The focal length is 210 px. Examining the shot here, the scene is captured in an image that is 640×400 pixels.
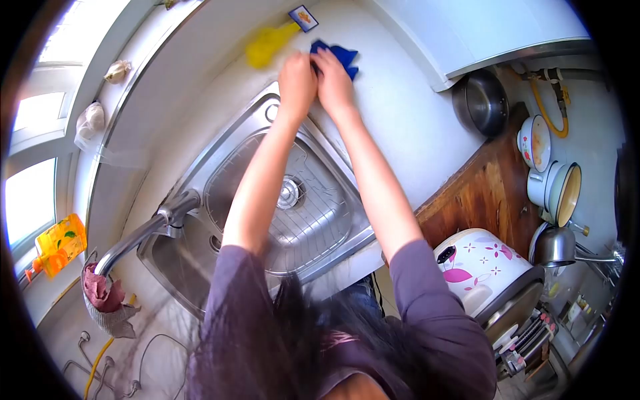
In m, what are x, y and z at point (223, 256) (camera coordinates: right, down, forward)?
(-0.112, 0.071, 0.216)

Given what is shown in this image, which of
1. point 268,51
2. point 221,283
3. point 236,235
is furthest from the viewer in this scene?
point 268,51

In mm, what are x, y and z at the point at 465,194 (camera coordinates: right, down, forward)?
(315, -3, 357)

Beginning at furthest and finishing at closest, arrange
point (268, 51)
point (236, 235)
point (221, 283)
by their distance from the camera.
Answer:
point (268, 51) > point (236, 235) > point (221, 283)

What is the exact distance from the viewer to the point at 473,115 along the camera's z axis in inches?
13.45

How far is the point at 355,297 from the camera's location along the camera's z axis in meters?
0.515

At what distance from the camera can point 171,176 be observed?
1.344ft

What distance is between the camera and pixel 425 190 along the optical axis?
0.416 metres

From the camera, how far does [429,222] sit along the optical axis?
14.64 inches

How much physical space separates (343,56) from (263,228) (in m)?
0.348

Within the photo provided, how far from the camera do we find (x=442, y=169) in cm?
40.1

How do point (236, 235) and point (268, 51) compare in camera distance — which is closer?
point (236, 235)

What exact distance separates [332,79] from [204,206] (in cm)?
39.8

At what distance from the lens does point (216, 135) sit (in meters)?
0.389

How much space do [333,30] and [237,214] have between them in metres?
0.391

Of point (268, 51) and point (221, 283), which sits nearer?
point (221, 283)

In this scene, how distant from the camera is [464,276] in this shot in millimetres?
256

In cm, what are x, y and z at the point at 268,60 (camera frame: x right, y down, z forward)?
(-9.9, -26.8, 33.3)

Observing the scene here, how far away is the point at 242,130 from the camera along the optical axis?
0.389 metres

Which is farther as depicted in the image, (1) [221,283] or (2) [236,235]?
(2) [236,235]

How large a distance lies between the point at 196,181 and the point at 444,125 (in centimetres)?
58.2

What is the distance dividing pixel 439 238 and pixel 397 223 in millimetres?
219

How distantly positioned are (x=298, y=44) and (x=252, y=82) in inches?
4.81
